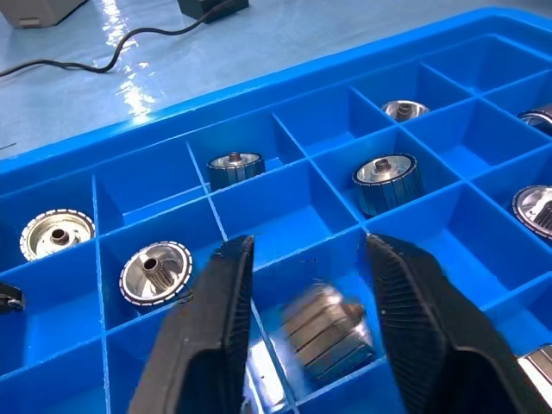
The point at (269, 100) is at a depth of nineteen centimetres.
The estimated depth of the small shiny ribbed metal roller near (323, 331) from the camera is twelve centimetres.
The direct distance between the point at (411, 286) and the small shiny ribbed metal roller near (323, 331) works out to six centimetres.
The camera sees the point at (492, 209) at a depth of fourteen centimetres.
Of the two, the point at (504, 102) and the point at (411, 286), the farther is the point at (504, 102).
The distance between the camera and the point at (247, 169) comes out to eighteen centimetres.
